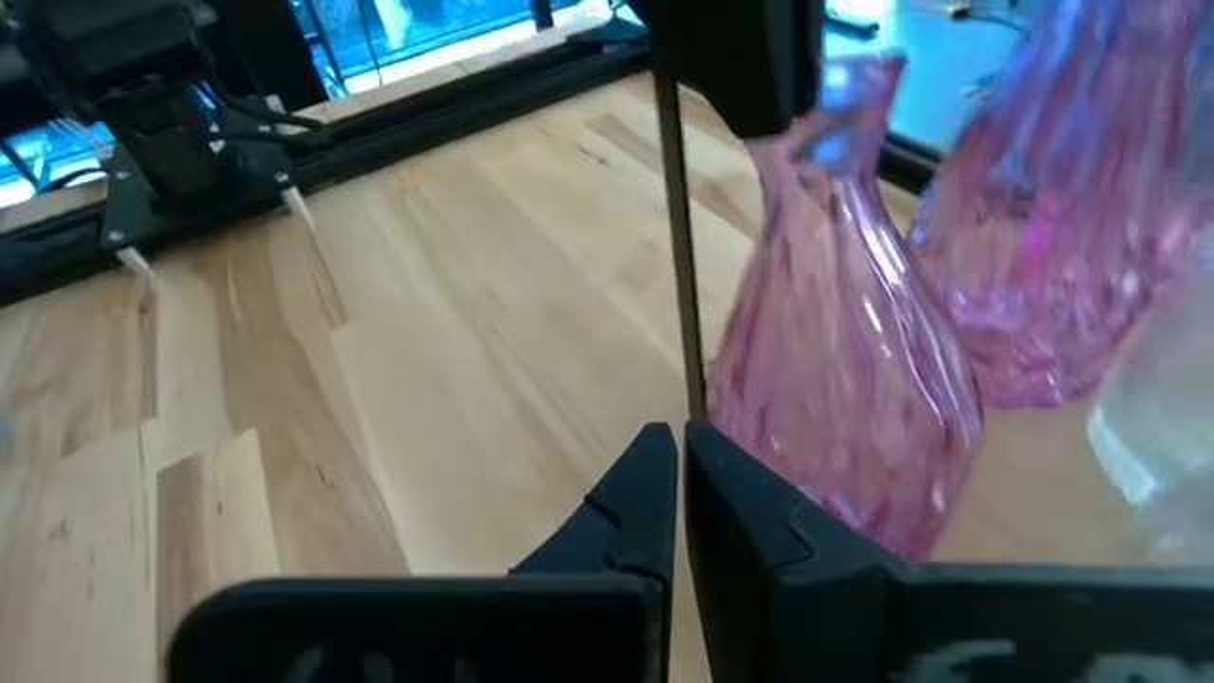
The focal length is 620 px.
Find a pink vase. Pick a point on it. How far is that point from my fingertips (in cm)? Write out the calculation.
Where the fingertips would meet: pixel (677, 446), depth ≈ 10.9 cm
Pink vase: pixel (841, 380), depth ≈ 12.2 cm
Forward = object depth - fingertip depth = 12.2 - 10.9 = 1.3 cm
Right of the fingertips ≈ 3.4 cm
Down from the fingertips ≈ -1.1 cm
Total distance = √(forward² + right² + down²) = √(1.3² + 3.4² + (-1.1)²) = 3.8 cm
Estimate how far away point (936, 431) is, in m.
0.119
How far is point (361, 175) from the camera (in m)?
0.464
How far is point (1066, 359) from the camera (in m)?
0.177
